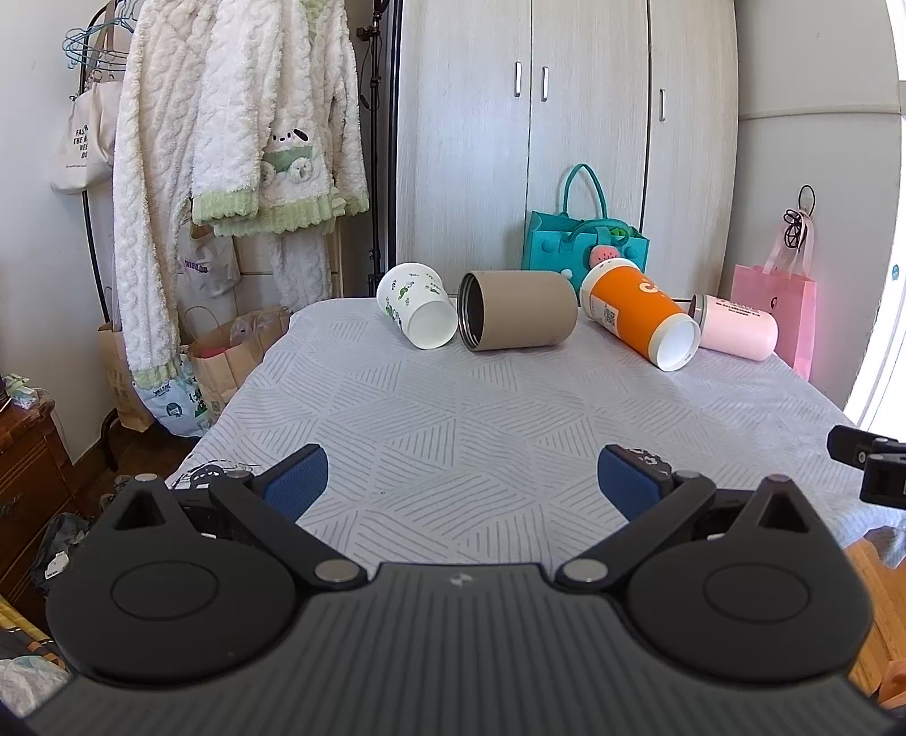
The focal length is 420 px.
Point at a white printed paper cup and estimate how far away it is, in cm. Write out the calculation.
Position in the image: (413, 297)
Edge pixels: (398, 325), (442, 284)
Size in the image = √((442 − 398)² + (325 − 284)²) = 60 px
Physical size ≈ 5.9 cm
Distance = focal length × physical size / size in the image = 420 × 5.9 / 60 = 41.3 cm
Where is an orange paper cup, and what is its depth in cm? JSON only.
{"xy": [618, 297], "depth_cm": 41.9}
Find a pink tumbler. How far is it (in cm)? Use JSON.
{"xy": [740, 330], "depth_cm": 40.0}
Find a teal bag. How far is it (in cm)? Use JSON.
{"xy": [558, 241], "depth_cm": 89.5}
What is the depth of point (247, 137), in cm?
54.3
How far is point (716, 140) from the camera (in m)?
0.987
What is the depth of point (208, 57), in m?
0.477
